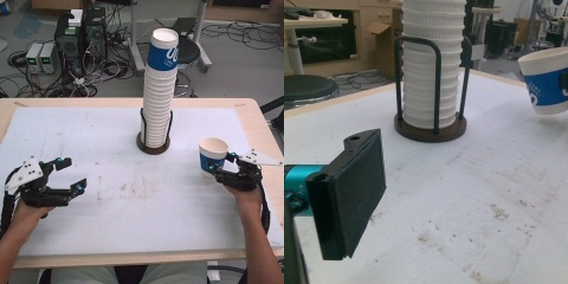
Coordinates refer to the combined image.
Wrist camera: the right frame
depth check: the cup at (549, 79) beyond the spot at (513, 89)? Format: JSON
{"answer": false}
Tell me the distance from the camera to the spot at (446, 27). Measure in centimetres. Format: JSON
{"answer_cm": 29.3}
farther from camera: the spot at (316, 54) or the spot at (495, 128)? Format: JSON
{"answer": "spot at (316, 54)"}
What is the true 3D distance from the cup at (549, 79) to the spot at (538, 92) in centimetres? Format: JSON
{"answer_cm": 2.6}
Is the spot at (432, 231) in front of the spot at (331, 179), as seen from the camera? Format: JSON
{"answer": false}
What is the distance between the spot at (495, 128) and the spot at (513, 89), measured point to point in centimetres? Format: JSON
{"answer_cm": 22.8}
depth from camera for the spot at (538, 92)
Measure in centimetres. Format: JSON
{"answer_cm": 38.4}
